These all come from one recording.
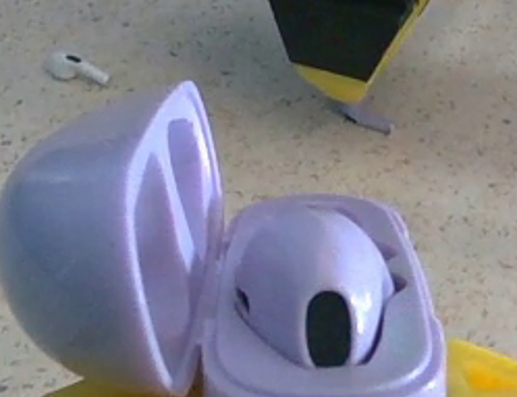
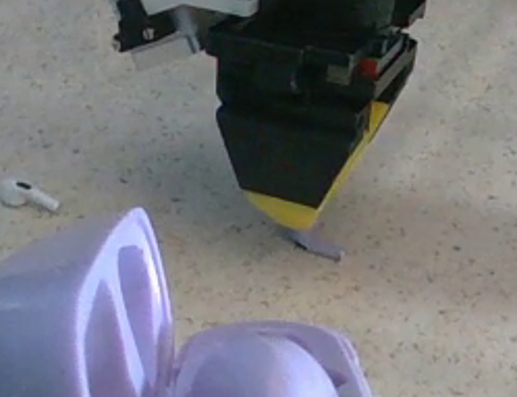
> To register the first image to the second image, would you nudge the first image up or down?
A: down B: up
A
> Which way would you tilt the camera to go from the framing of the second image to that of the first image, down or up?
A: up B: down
B
